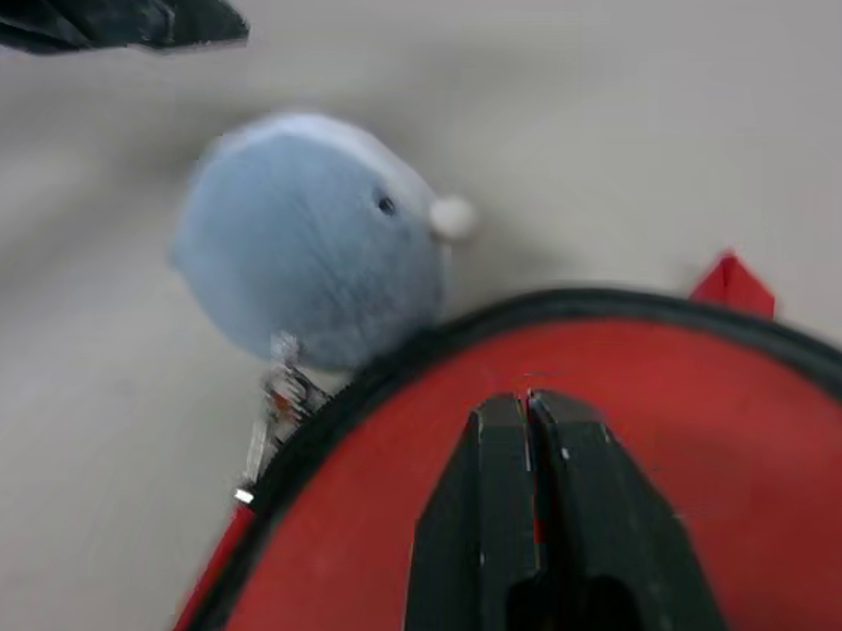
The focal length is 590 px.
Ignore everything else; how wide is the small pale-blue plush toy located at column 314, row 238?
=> 0.073 meters
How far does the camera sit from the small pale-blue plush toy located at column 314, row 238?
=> 0.151 meters
